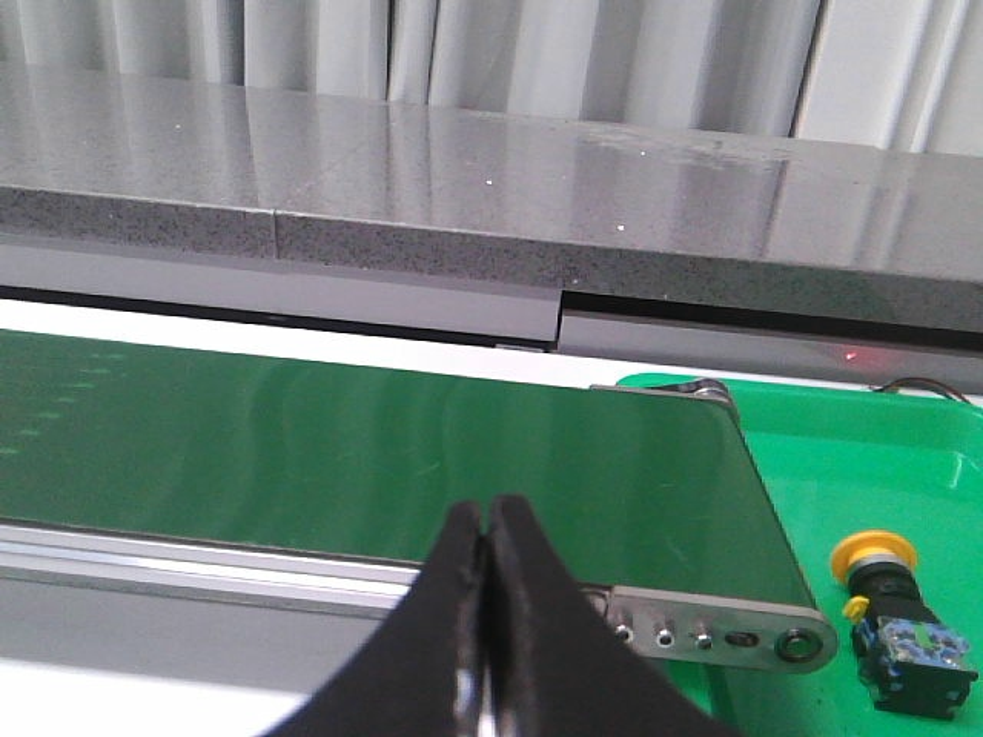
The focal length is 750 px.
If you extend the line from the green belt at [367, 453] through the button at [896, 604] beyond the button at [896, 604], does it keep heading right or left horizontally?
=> right
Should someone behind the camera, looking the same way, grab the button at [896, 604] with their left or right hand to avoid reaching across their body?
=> right
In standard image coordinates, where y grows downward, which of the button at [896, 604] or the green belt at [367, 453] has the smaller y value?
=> the green belt
